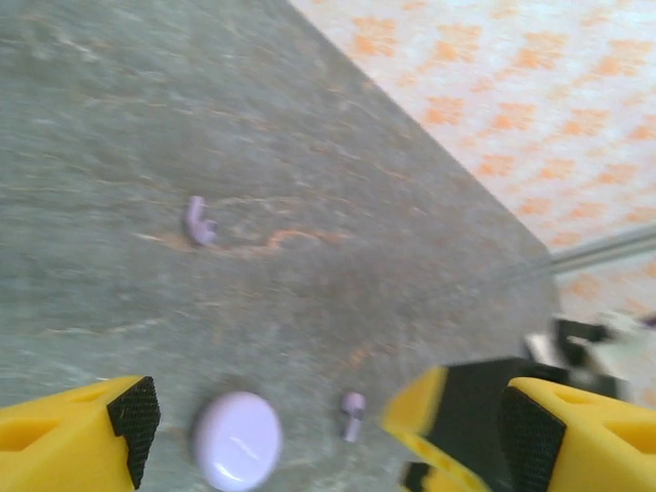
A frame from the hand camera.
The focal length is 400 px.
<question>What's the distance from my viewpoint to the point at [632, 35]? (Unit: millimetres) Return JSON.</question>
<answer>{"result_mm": 429}</answer>
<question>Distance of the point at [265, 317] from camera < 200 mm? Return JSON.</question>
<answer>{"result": false}</answer>
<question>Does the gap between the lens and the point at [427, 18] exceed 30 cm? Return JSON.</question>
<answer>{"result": true}</answer>
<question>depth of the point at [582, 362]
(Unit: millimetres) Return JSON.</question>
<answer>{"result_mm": 212}</answer>
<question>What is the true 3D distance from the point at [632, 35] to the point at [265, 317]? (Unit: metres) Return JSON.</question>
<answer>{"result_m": 0.487}</answer>
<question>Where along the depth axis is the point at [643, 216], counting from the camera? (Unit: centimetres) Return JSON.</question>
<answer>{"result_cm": 69.8}</answer>
